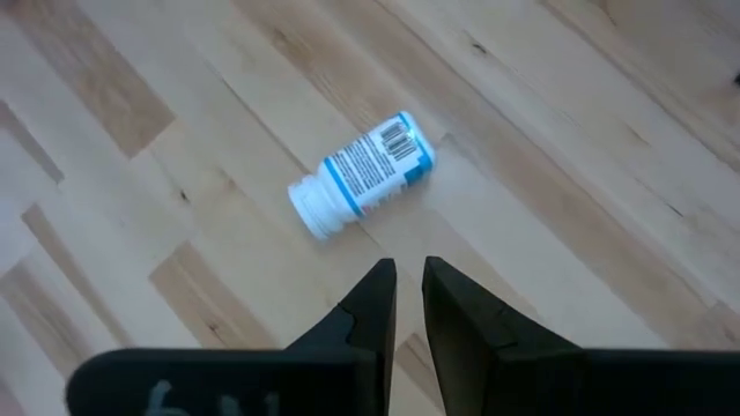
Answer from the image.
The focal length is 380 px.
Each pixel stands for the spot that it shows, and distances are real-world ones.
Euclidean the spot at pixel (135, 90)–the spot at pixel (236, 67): 0.079 metres
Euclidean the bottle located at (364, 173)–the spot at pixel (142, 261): 0.175 metres
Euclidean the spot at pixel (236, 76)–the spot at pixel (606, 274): 0.286 metres
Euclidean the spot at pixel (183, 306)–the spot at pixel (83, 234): 0.093 metres
